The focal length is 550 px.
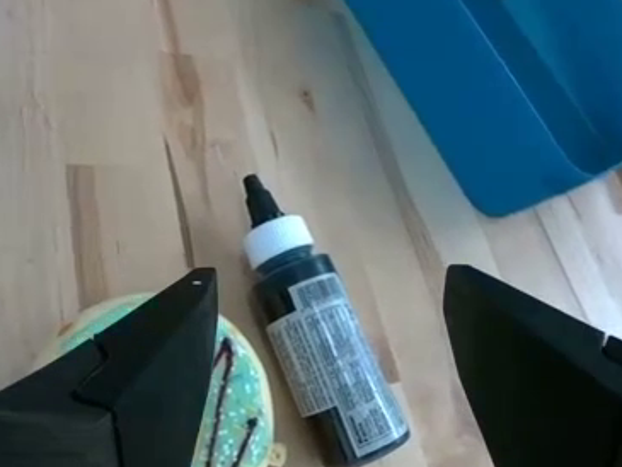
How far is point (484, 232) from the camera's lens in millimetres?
322

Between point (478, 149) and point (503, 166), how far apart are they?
18 millimetres

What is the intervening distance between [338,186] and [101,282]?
12.7 centimetres

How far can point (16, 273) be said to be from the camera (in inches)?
7.69

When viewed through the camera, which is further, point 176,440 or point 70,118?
point 70,118

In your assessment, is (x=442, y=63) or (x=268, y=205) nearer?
(x=268, y=205)

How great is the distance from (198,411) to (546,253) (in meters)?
0.300

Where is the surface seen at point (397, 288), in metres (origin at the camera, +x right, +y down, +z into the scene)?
(0.043, 0.027, 0.276)

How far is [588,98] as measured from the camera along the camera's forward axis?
432 millimetres

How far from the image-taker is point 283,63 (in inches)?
11.93

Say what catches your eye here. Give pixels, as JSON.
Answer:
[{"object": "green doughnut", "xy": [213, 409]}]

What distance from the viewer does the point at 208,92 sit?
0.270 meters

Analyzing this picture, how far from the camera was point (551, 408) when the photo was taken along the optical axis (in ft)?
0.246

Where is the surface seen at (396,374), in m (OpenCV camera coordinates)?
(0.038, 0.063, 0.254)

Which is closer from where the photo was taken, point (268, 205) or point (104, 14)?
point (268, 205)

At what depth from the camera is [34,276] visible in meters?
0.198

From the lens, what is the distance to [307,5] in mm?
333

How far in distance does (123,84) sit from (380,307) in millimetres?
159
